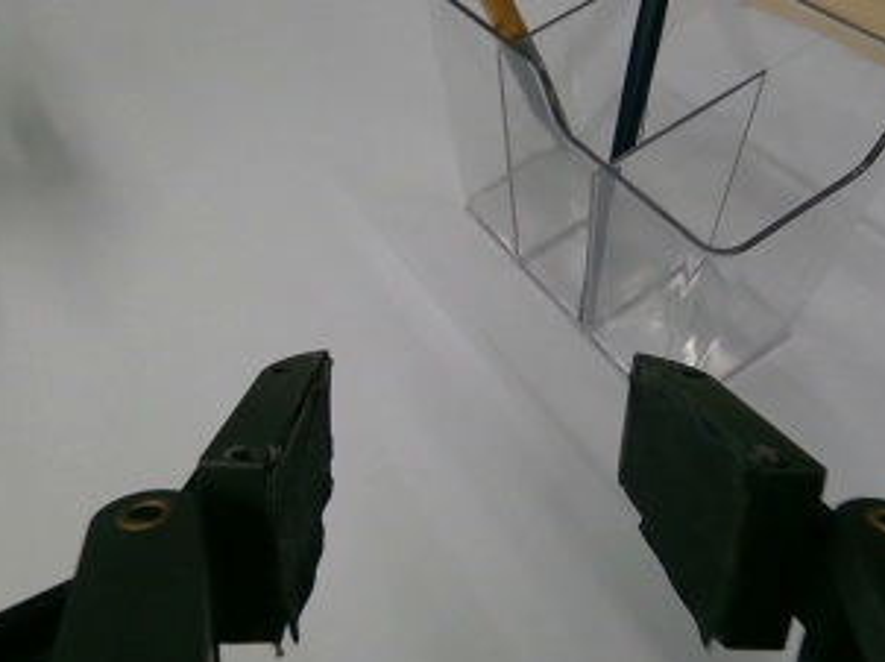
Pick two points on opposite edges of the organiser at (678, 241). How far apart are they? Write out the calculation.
Actual size ~ 13.6 cm
Opposite edges: (464, 188), (874, 188)
Apparent size = 874 - 464 = 410 px
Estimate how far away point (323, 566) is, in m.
0.208
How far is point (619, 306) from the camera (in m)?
0.193
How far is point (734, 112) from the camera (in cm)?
17.9
